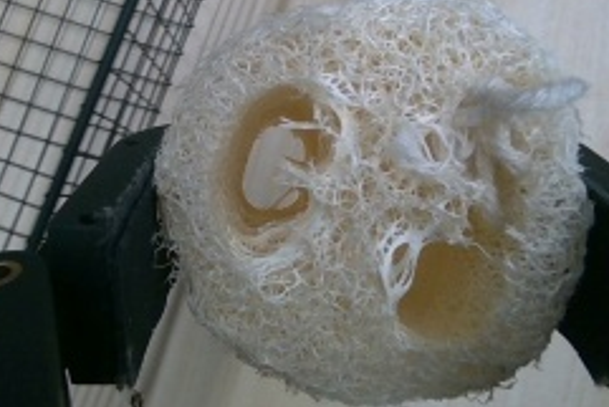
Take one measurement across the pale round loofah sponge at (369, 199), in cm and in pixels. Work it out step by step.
True span ≈ 6.0 cm
Edge pixels: (162, 212), (586, 186)
Span in the image = sqrt((586 - 162)^2 + (212 - 186)^2) = 425 px
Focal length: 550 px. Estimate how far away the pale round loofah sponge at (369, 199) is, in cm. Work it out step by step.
Distance = focal length * true span / span in the image = 550 * 6.0 / 425 = 7.8 cm
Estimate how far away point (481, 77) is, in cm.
7.3
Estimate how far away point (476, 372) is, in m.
0.076
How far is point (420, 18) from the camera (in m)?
0.074
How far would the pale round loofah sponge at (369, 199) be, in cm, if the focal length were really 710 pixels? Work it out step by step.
Distance = focal length * true span / span in the image = 710 * 6.0 / 425 = 10.0 cm
